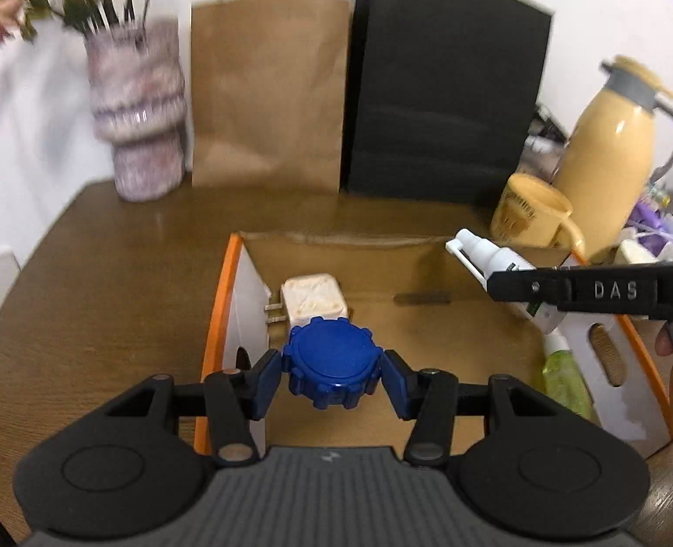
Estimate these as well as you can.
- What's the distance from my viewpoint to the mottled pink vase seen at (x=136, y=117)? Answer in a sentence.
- The camera is 0.295 meters from the mottled pink vase seen at (x=136, y=117).
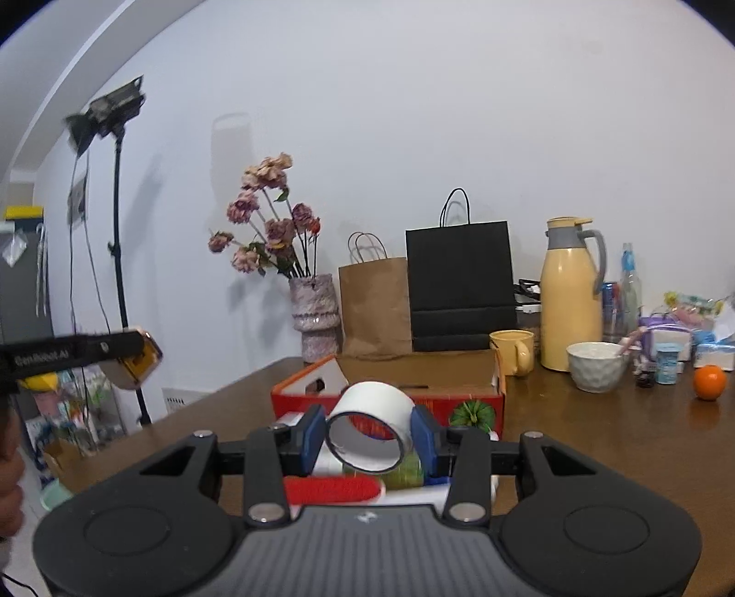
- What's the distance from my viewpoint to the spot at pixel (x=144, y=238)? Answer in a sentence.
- The camera is 1.260 meters from the spot at pixel (x=144, y=238).
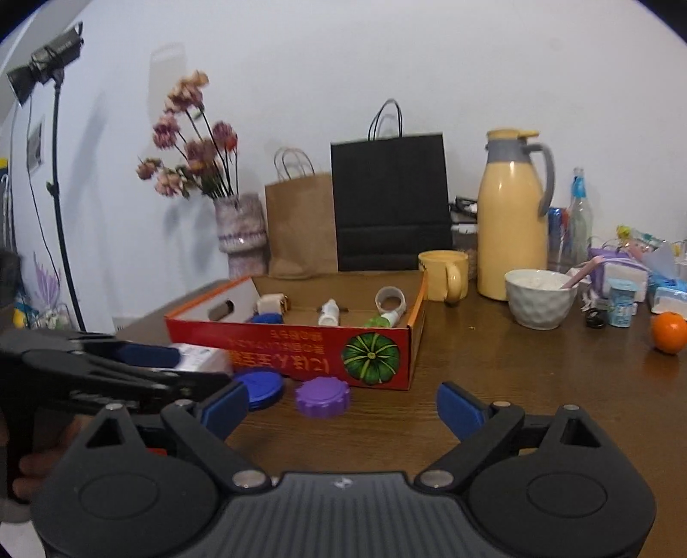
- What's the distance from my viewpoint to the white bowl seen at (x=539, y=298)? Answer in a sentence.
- The camera is 0.373 meters from the white bowl seen at (x=539, y=298).
